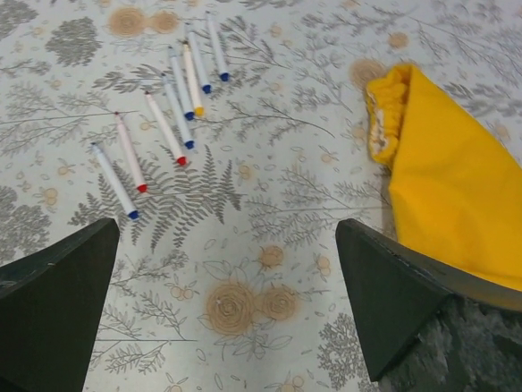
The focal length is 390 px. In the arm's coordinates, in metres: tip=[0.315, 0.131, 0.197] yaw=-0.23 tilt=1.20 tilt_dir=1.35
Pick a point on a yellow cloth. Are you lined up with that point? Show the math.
Yellow cloth: at (454, 178)
Where the gripper would land, going straight down: (236, 276)
Offset right in the image ≈ 0.184 m
Offset up in the image ≈ 0.075 m
Image right, in the arm's axes = (cos(yaw), sin(yaw)) = (cos(-0.23), sin(-0.23)) = (0.974, -0.228)
Image up, in the arm's axes = (-sin(yaw), cos(yaw)) = (0.228, 0.974)
Move = offset right × image right + offset up × image up = 0.184 × (0.974, -0.228) + 0.075 × (0.228, 0.974) = (0.196, 0.031) m
Goal = tip + move = (0.315, 0.131) + (0.196, 0.031) = (0.511, 0.162) m
Distance to move = √(0.196² + 0.031²) = 0.198 m
Lined up (within 0.02 m)? 0.198 ≥ 0.02, so no
